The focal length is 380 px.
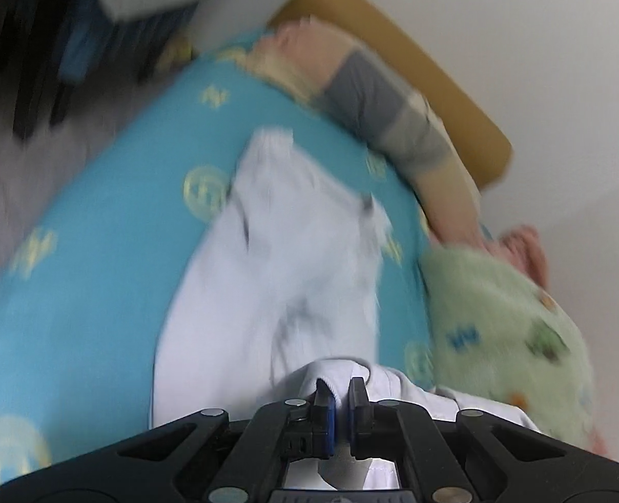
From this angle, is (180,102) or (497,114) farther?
(497,114)

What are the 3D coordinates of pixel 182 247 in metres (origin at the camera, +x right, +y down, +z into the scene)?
(-0.138, -0.006, 0.401)

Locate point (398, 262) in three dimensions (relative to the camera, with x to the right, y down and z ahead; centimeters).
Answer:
(15.8, 1.8, 66.8)

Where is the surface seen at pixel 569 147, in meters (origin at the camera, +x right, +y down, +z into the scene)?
(0.871, -0.386, 1.058)

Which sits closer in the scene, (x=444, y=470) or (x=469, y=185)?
(x=444, y=470)

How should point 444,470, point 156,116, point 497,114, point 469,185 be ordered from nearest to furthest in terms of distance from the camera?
point 444,470
point 156,116
point 469,185
point 497,114

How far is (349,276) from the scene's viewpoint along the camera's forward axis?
53.3cm

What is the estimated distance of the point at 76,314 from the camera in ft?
0.96

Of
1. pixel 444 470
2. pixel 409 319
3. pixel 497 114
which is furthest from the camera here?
pixel 497 114

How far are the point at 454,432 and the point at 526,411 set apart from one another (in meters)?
0.55

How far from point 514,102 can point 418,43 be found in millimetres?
357

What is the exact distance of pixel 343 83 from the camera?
713mm

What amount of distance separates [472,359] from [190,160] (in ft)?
1.72

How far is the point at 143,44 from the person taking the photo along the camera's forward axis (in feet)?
2.69

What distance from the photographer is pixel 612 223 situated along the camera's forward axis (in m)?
1.03

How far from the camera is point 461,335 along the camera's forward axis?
583 millimetres

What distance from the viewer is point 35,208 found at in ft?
2.21

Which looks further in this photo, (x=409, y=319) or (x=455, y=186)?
(x=455, y=186)

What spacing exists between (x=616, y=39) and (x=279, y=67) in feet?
3.43

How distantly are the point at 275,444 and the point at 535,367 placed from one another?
60.5cm

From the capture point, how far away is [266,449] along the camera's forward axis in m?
0.07

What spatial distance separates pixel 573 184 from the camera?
1.13 metres

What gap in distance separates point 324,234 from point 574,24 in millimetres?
1059
